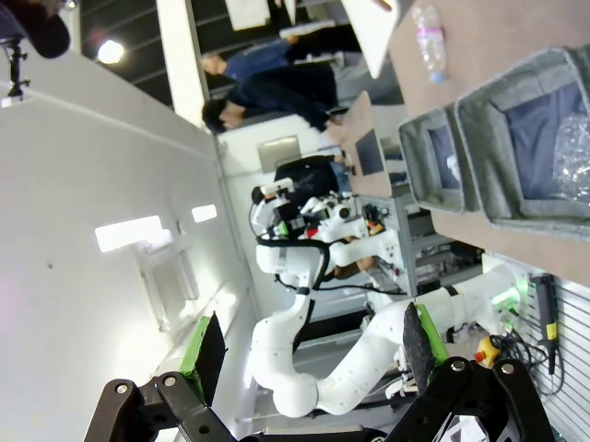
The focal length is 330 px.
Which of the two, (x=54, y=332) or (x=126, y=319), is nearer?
(x=54, y=332)

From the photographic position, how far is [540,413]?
6.9 centimetres

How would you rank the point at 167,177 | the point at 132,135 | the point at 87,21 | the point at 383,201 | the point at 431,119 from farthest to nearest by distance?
1. the point at 87,21
2. the point at 167,177
3. the point at 132,135
4. the point at 383,201
5. the point at 431,119

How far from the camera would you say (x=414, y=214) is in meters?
2.396

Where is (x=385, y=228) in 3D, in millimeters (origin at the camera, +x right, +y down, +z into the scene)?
(607, -12, 2140)

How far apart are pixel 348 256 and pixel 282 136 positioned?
3983 mm

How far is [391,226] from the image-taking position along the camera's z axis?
6.594 ft

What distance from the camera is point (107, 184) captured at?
2.317 metres

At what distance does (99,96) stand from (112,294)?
5.412ft

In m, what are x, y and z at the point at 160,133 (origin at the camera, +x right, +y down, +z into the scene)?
(-1.487, -1.104, 3.509)

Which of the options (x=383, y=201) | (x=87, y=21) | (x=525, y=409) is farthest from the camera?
(x=87, y=21)

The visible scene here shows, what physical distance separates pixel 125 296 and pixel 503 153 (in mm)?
2406

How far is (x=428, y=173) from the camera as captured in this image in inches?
33.75

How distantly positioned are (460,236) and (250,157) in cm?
508.8

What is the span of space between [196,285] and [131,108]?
1.962 m

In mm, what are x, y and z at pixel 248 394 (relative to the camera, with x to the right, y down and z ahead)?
(-571, 2128, 3998)

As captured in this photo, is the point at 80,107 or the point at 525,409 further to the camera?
the point at 80,107

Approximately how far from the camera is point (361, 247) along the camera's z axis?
2070 millimetres

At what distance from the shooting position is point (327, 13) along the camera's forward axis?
4078mm

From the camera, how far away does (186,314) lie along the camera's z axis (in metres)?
3.080

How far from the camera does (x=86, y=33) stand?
4934mm

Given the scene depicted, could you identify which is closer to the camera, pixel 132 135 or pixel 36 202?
pixel 36 202

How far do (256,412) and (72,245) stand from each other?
331.3cm
